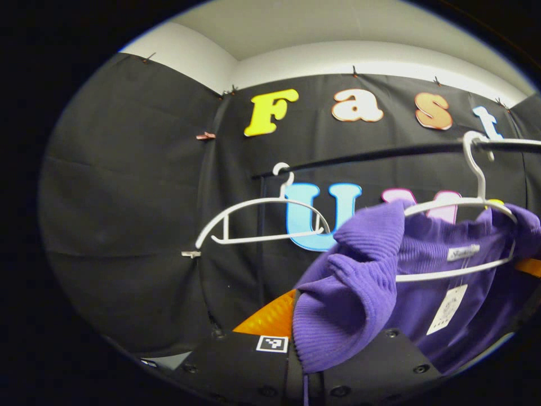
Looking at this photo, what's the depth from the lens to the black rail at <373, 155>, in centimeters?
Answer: around 22.2cm
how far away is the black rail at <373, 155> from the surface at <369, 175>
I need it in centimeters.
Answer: around 49.6cm
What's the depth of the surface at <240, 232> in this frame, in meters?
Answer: around 0.910m
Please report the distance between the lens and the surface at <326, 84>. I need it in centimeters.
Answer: around 77.3cm
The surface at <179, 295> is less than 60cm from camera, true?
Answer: no
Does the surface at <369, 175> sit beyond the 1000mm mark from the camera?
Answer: no
